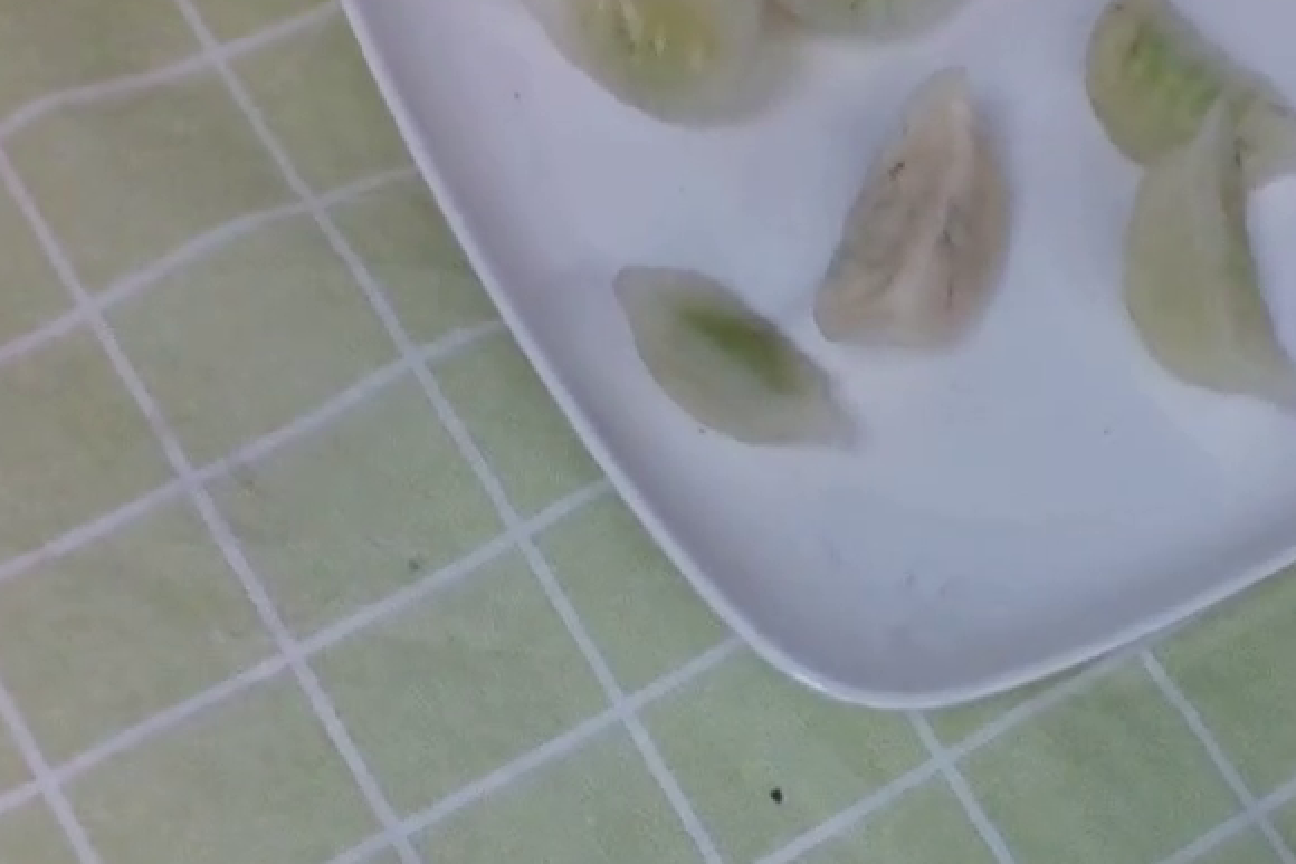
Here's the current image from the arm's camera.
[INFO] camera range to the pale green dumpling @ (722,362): 38.2cm.
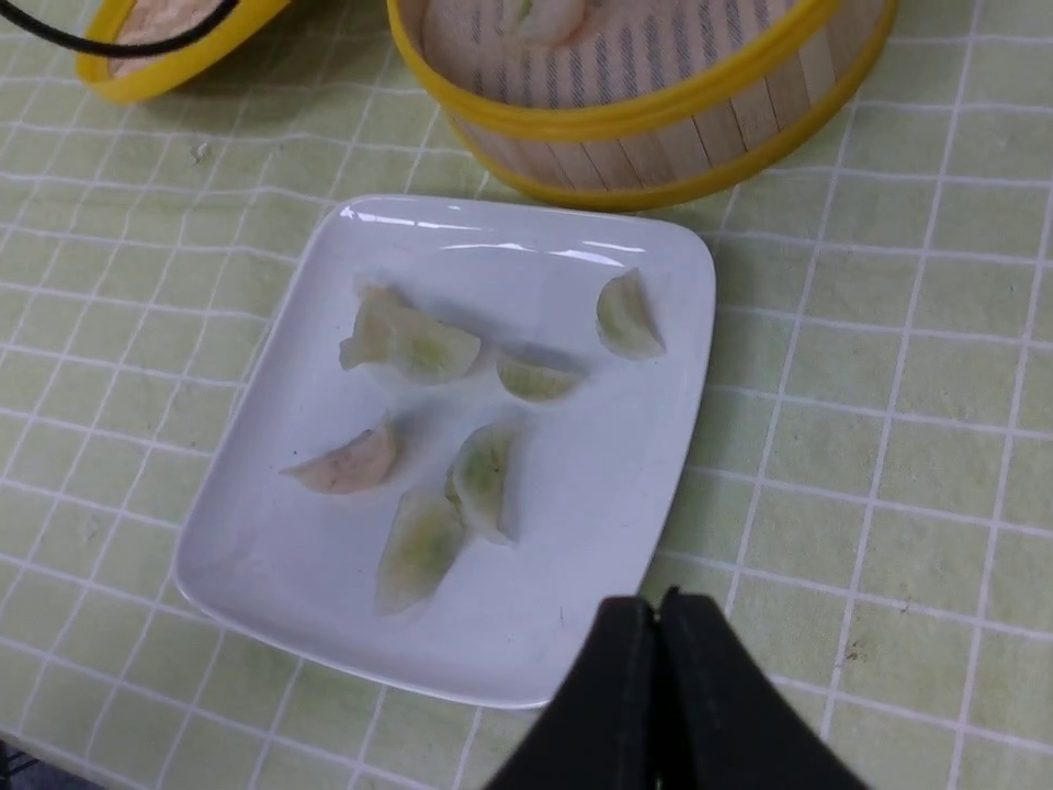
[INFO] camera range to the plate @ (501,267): 50.7cm.
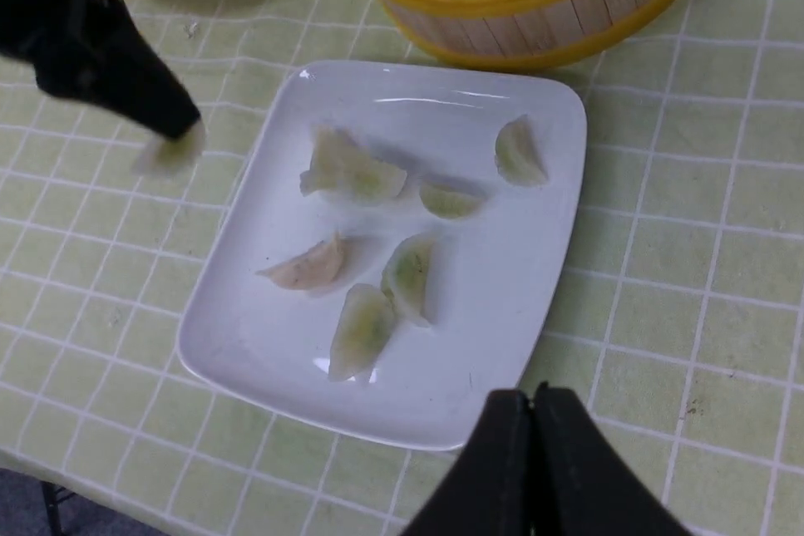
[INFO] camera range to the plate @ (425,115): 50.2cm.
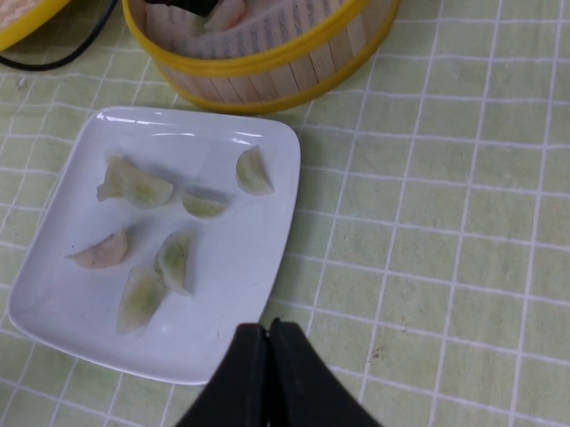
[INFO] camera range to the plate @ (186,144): 50.6cm.
